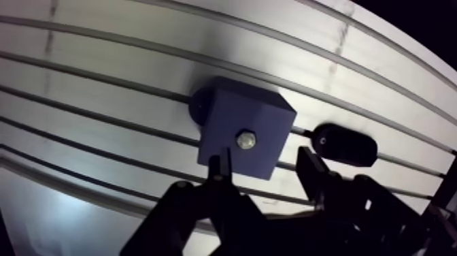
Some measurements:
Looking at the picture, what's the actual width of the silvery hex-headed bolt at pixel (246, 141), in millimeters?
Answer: My estimate is 18 mm.
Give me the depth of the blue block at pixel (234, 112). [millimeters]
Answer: Roughly 228 mm from the viewpoint.
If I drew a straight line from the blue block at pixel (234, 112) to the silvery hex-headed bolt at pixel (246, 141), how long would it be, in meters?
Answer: Somewhere around 0.028 m.
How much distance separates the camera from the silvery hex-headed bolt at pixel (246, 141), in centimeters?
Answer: Maybe 23.5 cm.
